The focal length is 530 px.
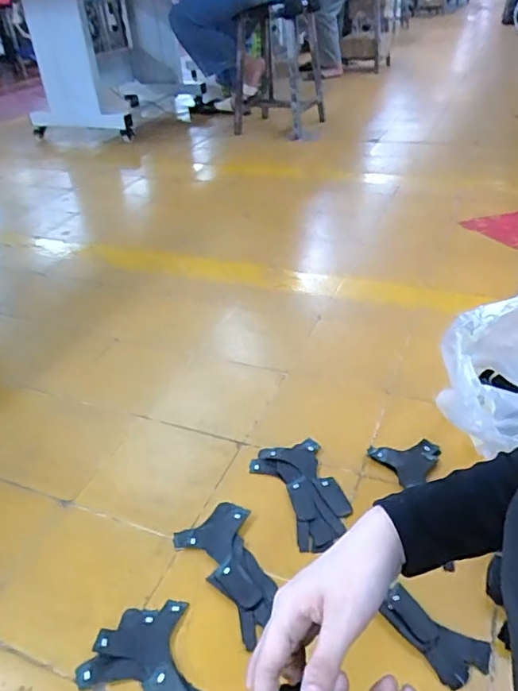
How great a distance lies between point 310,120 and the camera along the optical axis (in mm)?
2377

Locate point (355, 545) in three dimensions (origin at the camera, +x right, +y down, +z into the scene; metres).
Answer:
(0.067, 0.139, 0.370)

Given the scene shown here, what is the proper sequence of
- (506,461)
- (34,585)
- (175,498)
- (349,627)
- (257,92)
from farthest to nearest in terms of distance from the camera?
(257,92) → (175,498) → (34,585) → (506,461) → (349,627)

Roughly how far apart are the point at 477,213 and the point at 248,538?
49.39 inches

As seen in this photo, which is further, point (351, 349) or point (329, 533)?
point (351, 349)

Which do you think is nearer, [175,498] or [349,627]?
[349,627]

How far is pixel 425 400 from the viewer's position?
0.917 m

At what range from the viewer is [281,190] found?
1.701 m

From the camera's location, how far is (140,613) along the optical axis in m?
0.649

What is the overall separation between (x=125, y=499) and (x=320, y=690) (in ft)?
1.759

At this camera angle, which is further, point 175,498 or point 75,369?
point 75,369

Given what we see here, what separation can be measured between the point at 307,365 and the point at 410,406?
207mm

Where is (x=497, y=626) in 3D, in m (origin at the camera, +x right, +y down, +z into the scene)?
(0.274, 0.323, 0.611)

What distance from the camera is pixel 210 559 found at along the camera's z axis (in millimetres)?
704

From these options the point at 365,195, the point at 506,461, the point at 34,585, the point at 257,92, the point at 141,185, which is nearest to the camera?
the point at 506,461

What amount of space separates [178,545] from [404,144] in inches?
72.99

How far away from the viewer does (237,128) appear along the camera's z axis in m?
2.337

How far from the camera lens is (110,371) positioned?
1036mm

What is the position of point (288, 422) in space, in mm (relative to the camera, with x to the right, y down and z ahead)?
(50, 129, 893)

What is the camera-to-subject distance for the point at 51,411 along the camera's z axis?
95.9 cm

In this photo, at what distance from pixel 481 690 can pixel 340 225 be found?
1.261 metres

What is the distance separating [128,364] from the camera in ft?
3.449

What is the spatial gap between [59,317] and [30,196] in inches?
41.31
